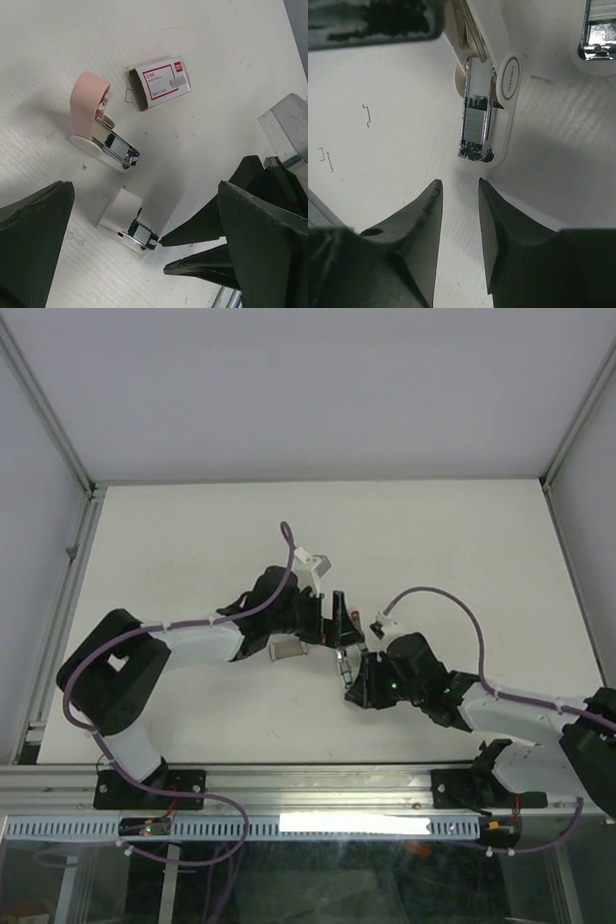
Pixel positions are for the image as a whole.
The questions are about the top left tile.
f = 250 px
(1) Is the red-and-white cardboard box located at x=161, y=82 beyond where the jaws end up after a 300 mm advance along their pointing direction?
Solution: no
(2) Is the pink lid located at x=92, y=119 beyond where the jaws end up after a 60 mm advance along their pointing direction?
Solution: no
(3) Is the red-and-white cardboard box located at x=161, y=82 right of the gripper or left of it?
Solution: right
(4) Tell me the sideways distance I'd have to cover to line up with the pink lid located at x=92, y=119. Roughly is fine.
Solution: left by 30 mm
